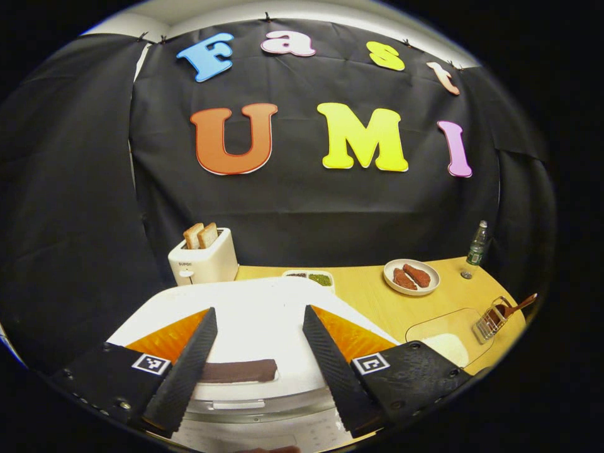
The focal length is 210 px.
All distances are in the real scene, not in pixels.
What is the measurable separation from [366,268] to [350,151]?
47.2 cm

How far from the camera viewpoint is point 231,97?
56.6 centimetres

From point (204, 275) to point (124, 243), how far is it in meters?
0.442

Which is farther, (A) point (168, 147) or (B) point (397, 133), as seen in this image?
(B) point (397, 133)

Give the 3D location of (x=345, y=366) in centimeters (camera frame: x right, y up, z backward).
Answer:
(2.4, -7.2, -6.9)

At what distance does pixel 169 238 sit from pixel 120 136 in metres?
0.530

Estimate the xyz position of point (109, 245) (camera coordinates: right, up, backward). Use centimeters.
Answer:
(-66.0, -7.4, -45.3)

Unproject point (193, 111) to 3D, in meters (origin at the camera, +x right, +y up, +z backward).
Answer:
(-0.385, 0.504, -0.558)

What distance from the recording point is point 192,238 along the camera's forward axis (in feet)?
1.453

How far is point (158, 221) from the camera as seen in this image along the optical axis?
0.659 m

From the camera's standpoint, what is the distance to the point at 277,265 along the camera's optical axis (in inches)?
30.38

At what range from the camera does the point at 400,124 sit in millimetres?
647

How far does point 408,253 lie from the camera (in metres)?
0.795

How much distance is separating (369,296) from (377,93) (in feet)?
2.762

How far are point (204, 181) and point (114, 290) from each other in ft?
1.968

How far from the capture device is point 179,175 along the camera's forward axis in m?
0.615

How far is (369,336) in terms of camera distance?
0.098 m

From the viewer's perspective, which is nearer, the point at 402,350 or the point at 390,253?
the point at 402,350

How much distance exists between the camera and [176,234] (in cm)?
69.4

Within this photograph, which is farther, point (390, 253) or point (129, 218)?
point (390, 253)

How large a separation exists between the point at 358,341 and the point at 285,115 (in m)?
0.745
